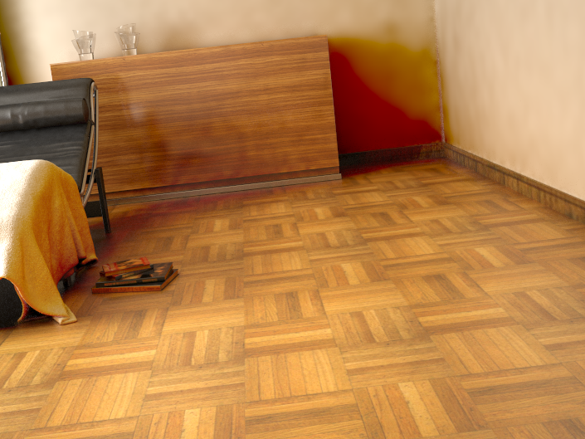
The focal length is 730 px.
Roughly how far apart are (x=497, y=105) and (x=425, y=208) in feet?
2.51

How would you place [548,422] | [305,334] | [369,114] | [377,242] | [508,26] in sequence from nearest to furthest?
[548,422], [305,334], [377,242], [508,26], [369,114]

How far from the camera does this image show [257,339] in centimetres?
219

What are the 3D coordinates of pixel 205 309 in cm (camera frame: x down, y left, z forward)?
(30, 29, 248)

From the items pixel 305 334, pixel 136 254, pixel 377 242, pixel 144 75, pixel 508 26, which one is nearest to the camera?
pixel 305 334

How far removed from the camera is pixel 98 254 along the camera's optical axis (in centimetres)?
337

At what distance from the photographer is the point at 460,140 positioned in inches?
183

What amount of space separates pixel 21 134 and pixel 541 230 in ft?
8.33

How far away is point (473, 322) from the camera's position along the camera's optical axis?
2.14 metres

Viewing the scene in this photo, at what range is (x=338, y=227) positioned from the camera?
3395 mm

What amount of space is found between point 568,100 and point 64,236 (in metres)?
2.11

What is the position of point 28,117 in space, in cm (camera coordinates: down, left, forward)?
(-51, 132, 363)

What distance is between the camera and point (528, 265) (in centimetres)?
259

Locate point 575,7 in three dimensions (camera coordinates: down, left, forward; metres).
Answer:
(-0.84, -1.11, 2.85)

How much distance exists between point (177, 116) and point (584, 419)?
331cm

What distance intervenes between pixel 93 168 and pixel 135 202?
84cm

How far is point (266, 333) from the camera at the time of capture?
223 centimetres

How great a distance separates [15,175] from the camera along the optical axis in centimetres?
268

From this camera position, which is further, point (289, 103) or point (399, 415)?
point (289, 103)

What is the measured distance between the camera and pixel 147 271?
2.86 metres

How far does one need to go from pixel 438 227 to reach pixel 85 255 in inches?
59.0

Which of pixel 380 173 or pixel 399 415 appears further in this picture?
pixel 380 173

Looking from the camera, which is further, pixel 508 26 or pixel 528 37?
pixel 508 26
